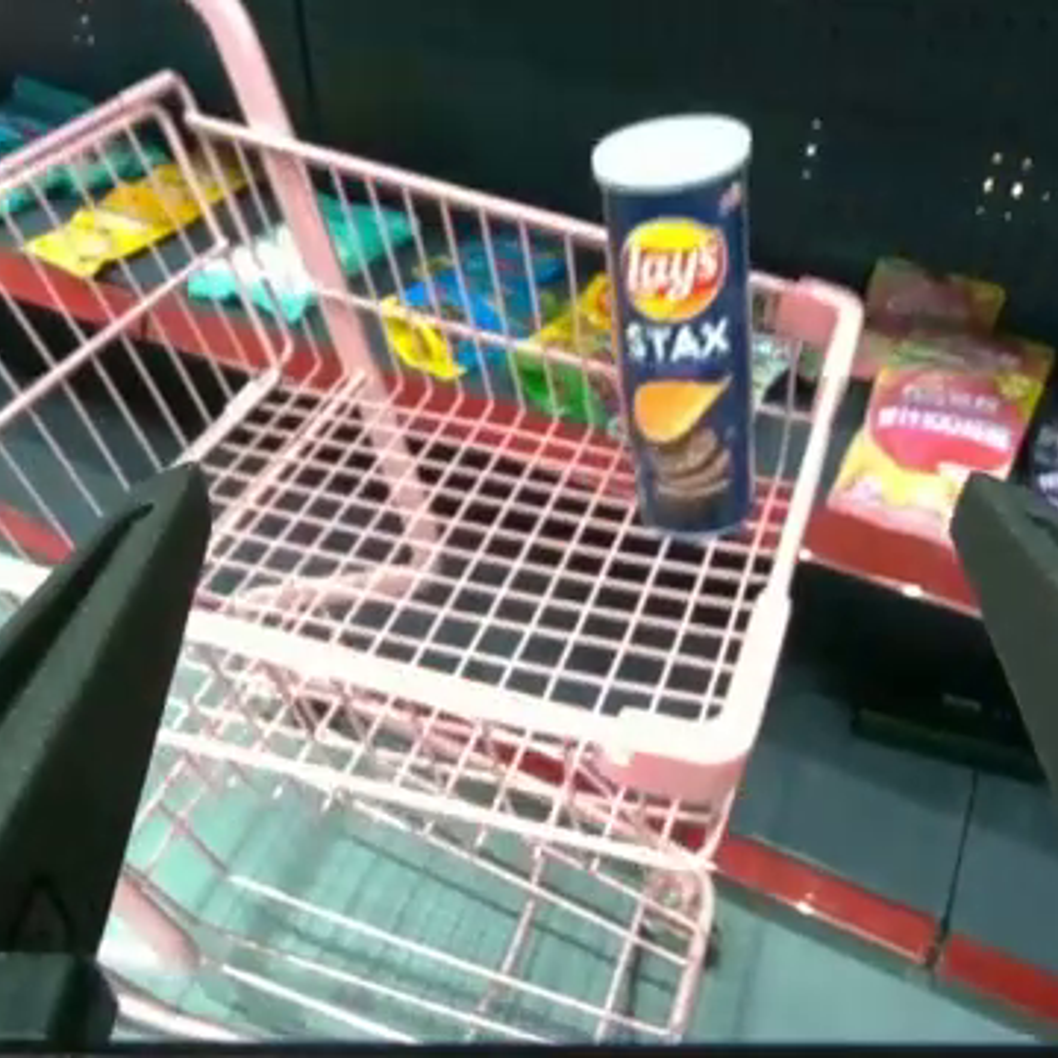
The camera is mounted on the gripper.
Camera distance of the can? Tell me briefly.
Its depth is about 44.7 cm.
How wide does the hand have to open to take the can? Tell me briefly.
It's about 6.1 cm across.
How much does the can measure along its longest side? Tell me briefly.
Best guess, 20.6 cm.
